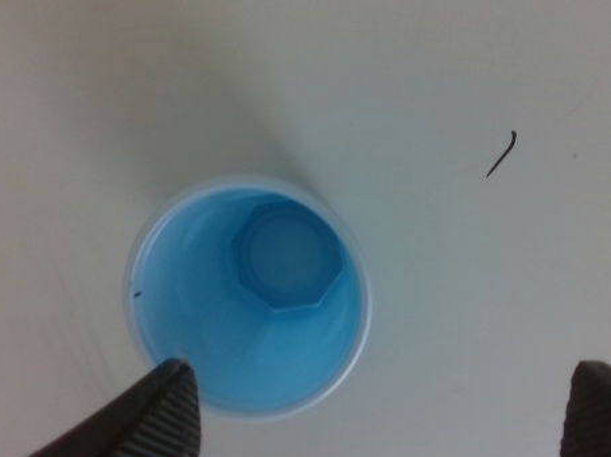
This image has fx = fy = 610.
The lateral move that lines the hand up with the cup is 4.6 centimeters left.
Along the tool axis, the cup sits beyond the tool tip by 11.8 centimeters.
